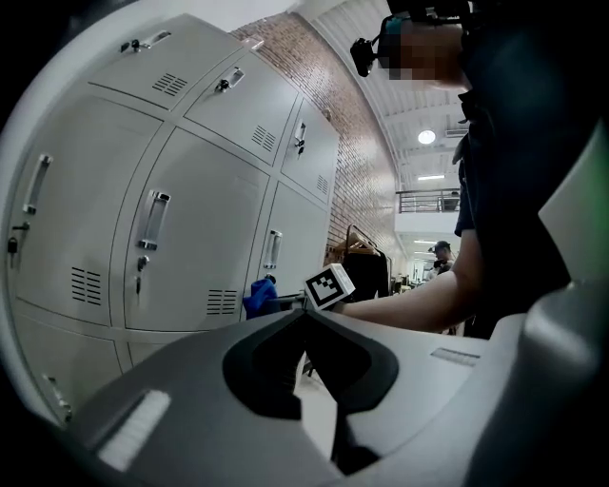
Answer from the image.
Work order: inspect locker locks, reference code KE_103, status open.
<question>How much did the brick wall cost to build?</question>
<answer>The photo can't show that, so I can't tell what the wall cost.</answer>
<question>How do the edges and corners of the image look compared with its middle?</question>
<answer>The corners fall off into darkness, and straight lines look curved as with a fisheye lens.</answer>
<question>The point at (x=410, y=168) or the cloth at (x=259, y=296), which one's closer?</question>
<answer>the cloth at (x=259, y=296)</answer>
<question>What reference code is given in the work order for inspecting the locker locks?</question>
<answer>The reference code is KE_103.</answer>
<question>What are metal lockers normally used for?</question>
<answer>They are normally used to store belongings or supplies securely.</answer>
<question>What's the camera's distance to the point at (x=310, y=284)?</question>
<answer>roughly 255 mm</answer>
